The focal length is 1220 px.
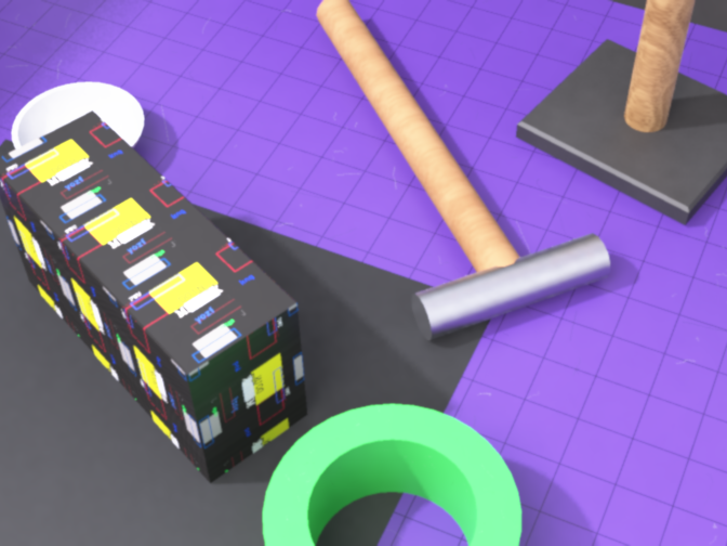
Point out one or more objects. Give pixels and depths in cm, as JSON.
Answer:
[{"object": "box", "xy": [156, 291], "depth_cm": 56.9}, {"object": "hammer", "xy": [457, 202], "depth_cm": 70.0}]

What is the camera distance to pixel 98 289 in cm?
58.2

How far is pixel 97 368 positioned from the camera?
658 millimetres

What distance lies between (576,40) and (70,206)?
1.269 feet

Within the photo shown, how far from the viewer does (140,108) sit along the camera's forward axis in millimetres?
756

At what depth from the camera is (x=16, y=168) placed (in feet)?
2.04

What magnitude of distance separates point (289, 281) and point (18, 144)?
187 mm

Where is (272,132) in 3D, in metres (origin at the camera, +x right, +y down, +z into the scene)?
(-0.058, -0.089, 0.775)

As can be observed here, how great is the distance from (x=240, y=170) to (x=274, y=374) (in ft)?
0.66

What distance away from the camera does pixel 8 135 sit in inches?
30.56

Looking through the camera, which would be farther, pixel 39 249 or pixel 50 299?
pixel 50 299

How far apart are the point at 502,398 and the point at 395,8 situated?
333mm

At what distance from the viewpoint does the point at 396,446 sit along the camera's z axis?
574mm

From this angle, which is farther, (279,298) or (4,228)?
(4,228)

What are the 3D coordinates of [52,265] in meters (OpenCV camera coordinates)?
(-0.159, -0.004, 0.632)

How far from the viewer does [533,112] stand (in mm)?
762

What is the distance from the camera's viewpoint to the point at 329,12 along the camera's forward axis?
32.08 inches

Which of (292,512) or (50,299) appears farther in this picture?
(50,299)
